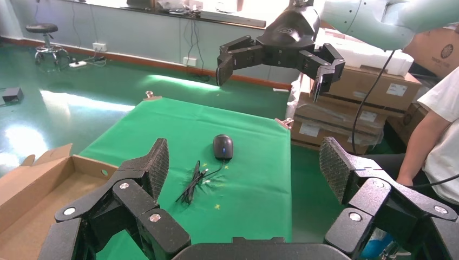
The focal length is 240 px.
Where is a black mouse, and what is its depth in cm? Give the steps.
Position in the image: (222, 145)
Edges: (223, 134), (223, 160)
Apparent size = 160 − 134 = 26 px
True size ≈ 7.8 cm
Depth = focal length × true size / apparent size = 240 × 7.8 / 26 = 72.0 cm
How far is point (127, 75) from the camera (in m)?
3.041
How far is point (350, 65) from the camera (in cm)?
163.9
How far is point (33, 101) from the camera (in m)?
2.310
